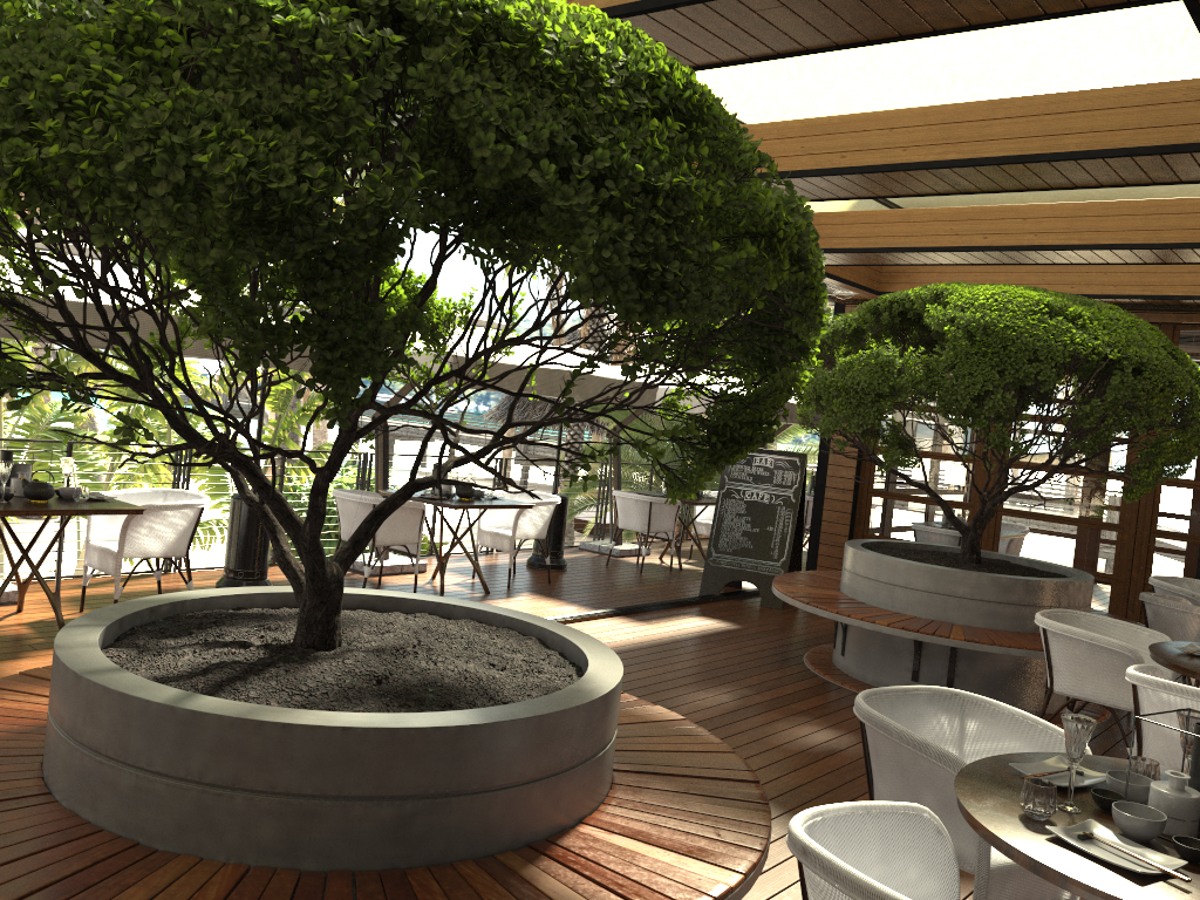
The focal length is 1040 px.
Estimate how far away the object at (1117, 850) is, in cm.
229.6
